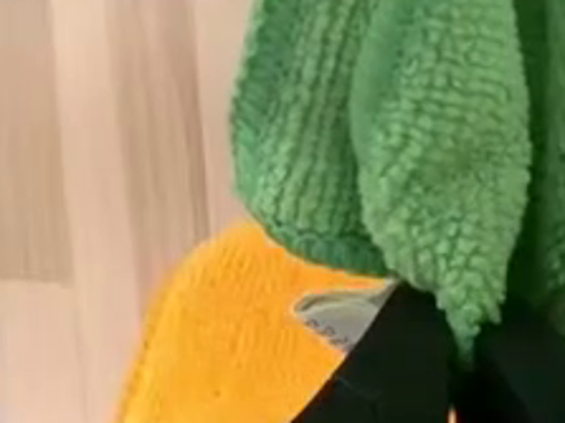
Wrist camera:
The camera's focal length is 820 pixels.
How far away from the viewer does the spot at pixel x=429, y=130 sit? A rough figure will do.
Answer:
10 centimetres
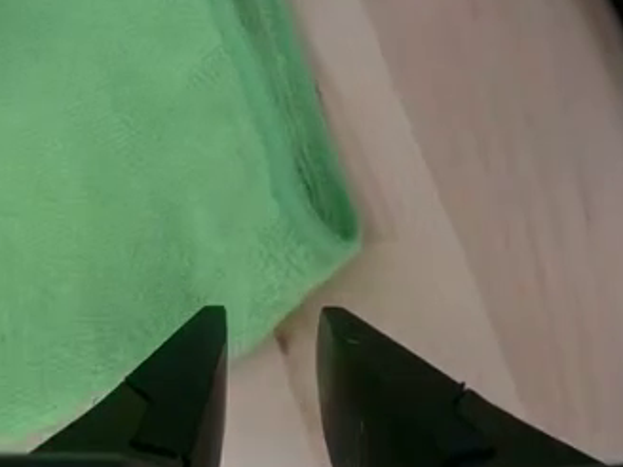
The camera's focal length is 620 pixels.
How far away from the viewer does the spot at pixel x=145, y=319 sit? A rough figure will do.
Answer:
14 centimetres
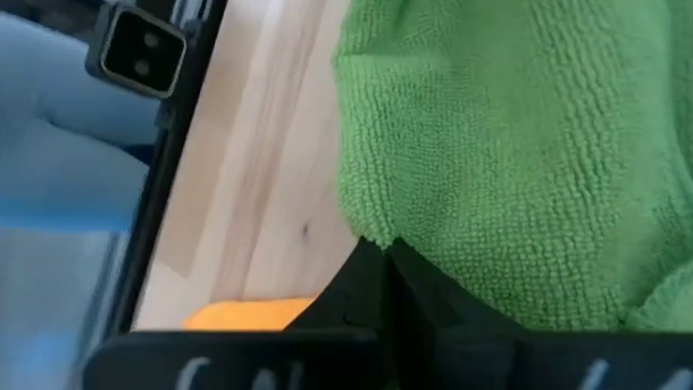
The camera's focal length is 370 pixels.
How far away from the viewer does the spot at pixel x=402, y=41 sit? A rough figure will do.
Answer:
13 centimetres
